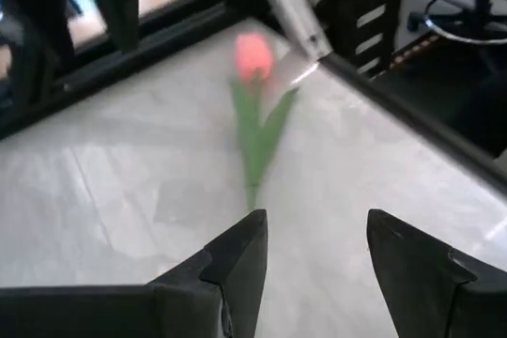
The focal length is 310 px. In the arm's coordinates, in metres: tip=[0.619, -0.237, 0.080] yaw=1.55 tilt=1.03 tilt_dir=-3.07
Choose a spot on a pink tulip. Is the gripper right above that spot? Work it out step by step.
Pink tulip: at (253, 56)
Going straight down, the gripper lands at: (328, 286)
Offset right in the image: about -0.046 m
Offset up in the image: about 0.175 m
Image right, in the arm's axes = (cos(yaw), sin(yaw)) = (cos(1.55), sin(1.55)) = (0.021, 1.000)
Image up, in the arm's axes = (-sin(yaw), cos(yaw)) = (-1.000, 0.021)
Move = offset right * image right + offset up * image up = -0.046 * (0.021, 1.000) + 0.175 * (-1.000, 0.021) = (-0.176, -0.042) m
Target = tip + move = (0.619, -0.237) + (-0.176, -0.042) = (0.443, -0.279) m
Length of the move = sqrt((-0.176)^2 + (-0.042)^2) = 0.181 m
Lined up (within 0.02 m)? 0.181 >= 0.02, so no
